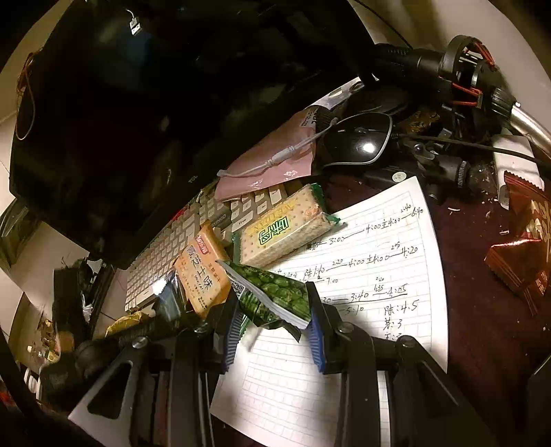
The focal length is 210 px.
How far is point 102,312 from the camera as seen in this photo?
29.47 inches

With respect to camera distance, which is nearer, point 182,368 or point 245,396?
point 182,368

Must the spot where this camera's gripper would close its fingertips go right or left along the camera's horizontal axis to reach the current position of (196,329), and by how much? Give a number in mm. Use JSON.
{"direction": "left", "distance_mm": 35}

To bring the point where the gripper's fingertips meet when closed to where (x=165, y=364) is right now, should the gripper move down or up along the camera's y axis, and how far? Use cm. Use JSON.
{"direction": "down", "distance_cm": 1.8}

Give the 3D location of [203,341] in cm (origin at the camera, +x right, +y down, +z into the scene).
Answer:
(-2.9, 4.5, 7.6)

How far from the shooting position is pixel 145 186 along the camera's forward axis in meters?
0.301

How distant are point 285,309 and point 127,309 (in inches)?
16.13

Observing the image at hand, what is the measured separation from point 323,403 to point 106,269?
4.313 feet

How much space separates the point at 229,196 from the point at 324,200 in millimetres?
120

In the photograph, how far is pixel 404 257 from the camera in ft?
0.358

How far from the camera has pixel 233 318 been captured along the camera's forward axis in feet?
0.311

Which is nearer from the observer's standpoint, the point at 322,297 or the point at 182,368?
the point at 182,368

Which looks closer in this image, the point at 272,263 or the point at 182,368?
the point at 182,368

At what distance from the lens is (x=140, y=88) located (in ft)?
0.613

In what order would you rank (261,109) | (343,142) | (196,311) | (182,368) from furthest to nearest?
1. (261,109)
2. (196,311)
3. (343,142)
4. (182,368)

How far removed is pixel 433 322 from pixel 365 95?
239 mm

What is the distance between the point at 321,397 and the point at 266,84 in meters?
0.317

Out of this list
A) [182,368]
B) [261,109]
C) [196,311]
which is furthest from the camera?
[261,109]

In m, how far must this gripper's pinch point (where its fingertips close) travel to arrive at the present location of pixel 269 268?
0.058

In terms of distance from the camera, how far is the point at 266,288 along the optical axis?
113 millimetres

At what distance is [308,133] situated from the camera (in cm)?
22.0

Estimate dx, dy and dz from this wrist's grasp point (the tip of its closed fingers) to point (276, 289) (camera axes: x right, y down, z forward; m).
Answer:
(0.000, -0.006, -0.015)

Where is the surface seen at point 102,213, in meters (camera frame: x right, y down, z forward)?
(-0.337, -0.037, 0.316)

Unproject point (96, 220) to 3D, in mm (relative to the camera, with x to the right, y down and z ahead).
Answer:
(-366, -24, 323)

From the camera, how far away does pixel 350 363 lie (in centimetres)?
6.0

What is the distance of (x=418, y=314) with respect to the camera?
8.7 centimetres

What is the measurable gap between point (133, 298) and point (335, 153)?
0.427m
